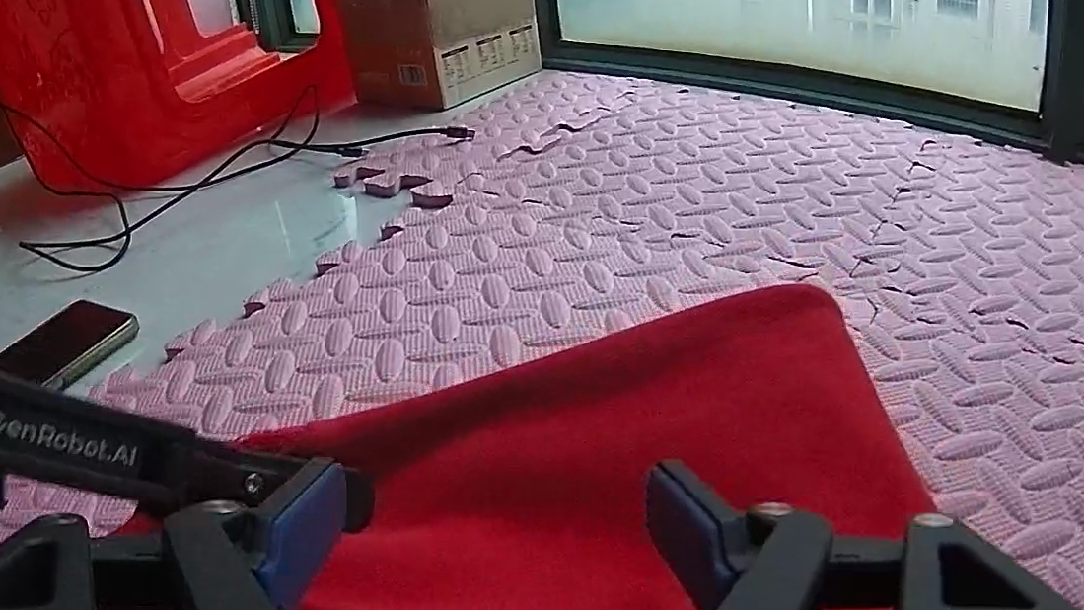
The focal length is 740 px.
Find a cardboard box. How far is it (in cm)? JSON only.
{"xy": [443, 33], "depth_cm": 71.5}
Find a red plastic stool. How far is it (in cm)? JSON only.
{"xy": [87, 33], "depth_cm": 56.5}
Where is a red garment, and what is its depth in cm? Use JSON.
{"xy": [503, 554], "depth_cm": 18.8}
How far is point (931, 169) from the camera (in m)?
0.464
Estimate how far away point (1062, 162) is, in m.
0.479
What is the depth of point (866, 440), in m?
0.187
